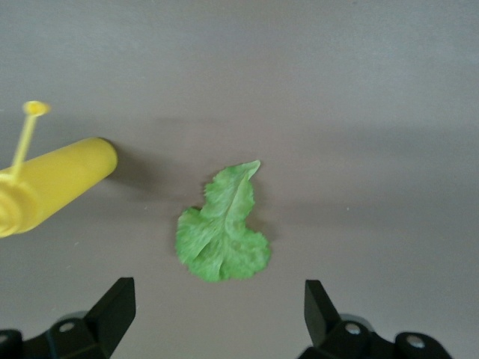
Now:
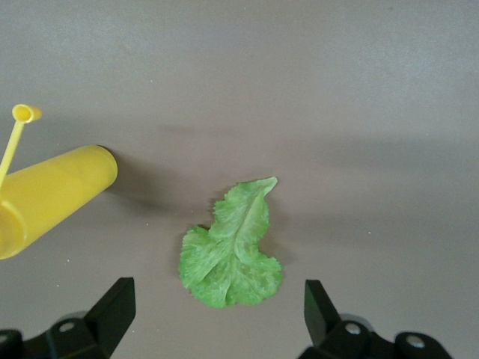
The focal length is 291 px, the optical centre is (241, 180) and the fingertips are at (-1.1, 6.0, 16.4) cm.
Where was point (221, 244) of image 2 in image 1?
[213, 224]
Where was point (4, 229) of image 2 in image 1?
[21, 207]
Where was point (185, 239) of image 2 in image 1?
[180, 220]
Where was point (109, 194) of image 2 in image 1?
[109, 181]
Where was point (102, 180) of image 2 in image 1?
[104, 168]
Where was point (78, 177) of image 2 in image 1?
[83, 165]
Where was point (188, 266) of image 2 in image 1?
[184, 244]
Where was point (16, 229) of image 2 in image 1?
[32, 206]
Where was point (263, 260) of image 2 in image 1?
[250, 235]
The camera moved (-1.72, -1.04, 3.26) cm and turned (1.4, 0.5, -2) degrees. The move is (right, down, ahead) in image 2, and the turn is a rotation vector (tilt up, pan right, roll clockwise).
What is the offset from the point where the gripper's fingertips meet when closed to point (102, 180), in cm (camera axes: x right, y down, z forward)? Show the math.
Match in image 1: (104, 168)
Lens distortion: small
Corrected for the turn = (104, 168) rotated by (-1.4, -0.5, 2) degrees = (101, 170)
Parallax in y = 170 - 180 = -10 px
Pixels from centre = 170 - 180 = -10 px
Depth = (focal length · move down - pixels from centre · move ahead) / parallax = (291 · (-1.04) - (-10) · 3.26) / (-10) = (-302.64 - (-32.6)) / (-10) = -270.04 / (-10) = 27.0 cm
Right of the camera = (x - centre x) · depth / focal length = (102 - 241) · 27.0 / 291 = -12.9 cm
Down from the camera = (y - centre y) · depth / focal length = (180 - 180) · 27.0 / 291 = 0.0 cm
From the fingertips = (right, down, depth) - fingertips = (-12.9, 0.0, 27.0) - (-1.1, 6.0, 16.4) = (-11.8, -6.0, 10.6) cm
If I closed now, would that point be between the fingertips? no
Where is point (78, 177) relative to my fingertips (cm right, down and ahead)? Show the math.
Match in image 1: (83, 165)
Lens distortion: small
Corrected for the turn = (83, 165) rotated by (-1.4, -0.5, 2) degrees = (80, 166)
Parallax in y = 166 - 177 = -11 px
Pixels from centre = 166 - 180 = -14 px
Depth = (focal length · move down - pixels from centre · move ahead) / parallax = (291 · (-1.04) - (-14) · 3.26) / (-11) = (-302.64 - (-45.64)) / (-11) = -257 / (-11) = 23.4 cm
Right of the camera = (x - centre x) · depth / focal length = (78 - 241) · 23.4 / 291 = -13.1 cm
Down from the camera = (y - centre y) · depth / focal length = (177 - 180) · 23.4 / 291 = -0.2 cm
From the fingertips = (right, down, depth) - fingertips = (-13.1, -0.2, 23.4) - (-1.1, 6.0, 16.4) = (-12.0, -6.2, 7.0) cm
If I closed now, would that point be between the fingertips? no
